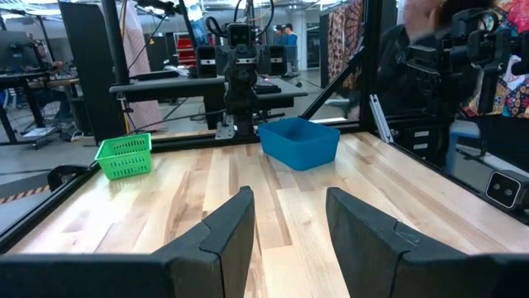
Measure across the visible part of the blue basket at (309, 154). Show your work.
Physical size ≈ 19.0 cm
Edge pixels: (259, 132), (334, 155)
Size in the image = √((334 - 259)² + (155 - 132)²) = 78 px
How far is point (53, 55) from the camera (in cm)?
419.1
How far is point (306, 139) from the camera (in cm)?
70.4
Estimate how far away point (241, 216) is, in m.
0.08
